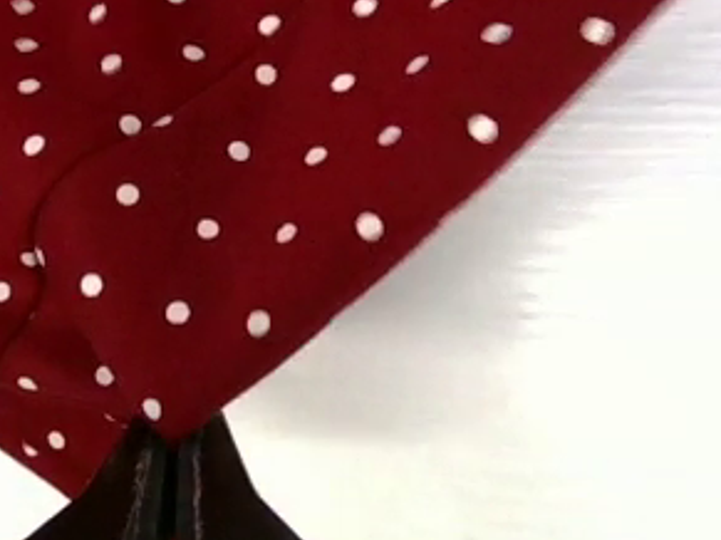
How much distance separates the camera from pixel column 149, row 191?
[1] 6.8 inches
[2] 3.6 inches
1

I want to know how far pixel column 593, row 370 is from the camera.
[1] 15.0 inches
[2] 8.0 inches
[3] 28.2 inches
2

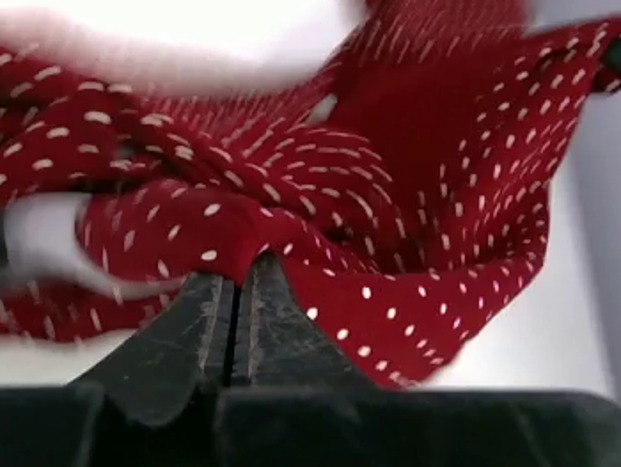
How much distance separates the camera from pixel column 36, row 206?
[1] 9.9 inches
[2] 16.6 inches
1

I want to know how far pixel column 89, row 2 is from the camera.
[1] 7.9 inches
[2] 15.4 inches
2

